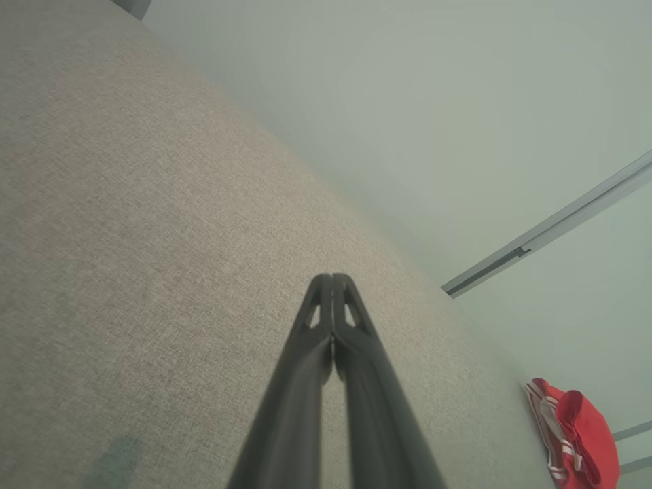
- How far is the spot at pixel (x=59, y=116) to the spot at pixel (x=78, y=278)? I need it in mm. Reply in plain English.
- The estimated distance from the spot at pixel (x=78, y=278) to the spot at pixel (x=59, y=116) is 127 mm.
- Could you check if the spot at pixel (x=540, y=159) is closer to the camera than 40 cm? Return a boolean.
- False
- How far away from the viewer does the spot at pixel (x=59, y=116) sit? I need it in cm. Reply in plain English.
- The estimated depth of the spot at pixel (x=59, y=116) from the camera is 22.6 cm.
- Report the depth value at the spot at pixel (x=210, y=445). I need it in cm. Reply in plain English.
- The estimated depth of the spot at pixel (x=210, y=445) from the camera is 17.2 cm.
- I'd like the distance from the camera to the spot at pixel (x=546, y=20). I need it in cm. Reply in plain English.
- The spot at pixel (x=546, y=20) lies at roughly 60.3 cm from the camera.
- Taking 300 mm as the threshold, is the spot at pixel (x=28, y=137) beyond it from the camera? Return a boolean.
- False
